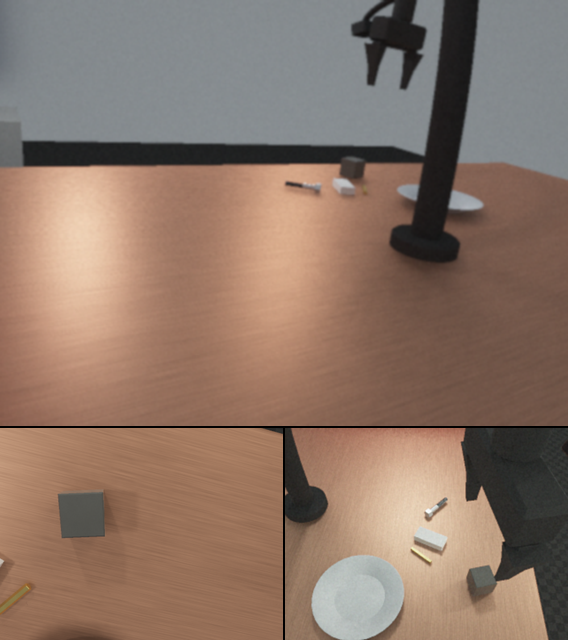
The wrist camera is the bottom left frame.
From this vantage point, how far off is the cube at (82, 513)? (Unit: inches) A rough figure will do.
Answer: Maybe 10 inches.
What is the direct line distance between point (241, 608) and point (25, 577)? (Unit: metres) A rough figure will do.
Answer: Close to 0.23 metres.
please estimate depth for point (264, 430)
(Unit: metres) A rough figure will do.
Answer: 0.28 metres.
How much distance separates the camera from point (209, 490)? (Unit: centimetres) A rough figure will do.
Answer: Somewhere near 29 centimetres.
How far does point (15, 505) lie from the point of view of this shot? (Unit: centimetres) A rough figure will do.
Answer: Close to 27 centimetres.
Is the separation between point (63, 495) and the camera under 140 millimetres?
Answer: No
